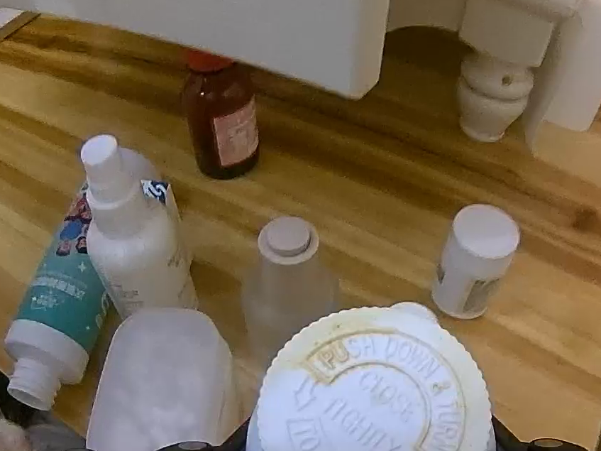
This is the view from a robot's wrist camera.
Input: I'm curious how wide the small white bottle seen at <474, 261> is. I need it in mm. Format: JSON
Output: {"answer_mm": 33}
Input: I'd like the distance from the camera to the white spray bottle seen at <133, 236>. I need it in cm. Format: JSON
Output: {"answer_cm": 18.3}
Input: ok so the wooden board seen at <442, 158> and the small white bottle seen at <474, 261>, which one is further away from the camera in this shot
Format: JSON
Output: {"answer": "wooden board"}
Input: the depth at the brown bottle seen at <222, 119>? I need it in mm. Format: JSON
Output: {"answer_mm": 288}
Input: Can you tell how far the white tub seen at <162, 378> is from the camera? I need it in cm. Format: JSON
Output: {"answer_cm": 17.1}
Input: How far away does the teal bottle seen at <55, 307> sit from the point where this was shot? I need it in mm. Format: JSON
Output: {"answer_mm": 220}
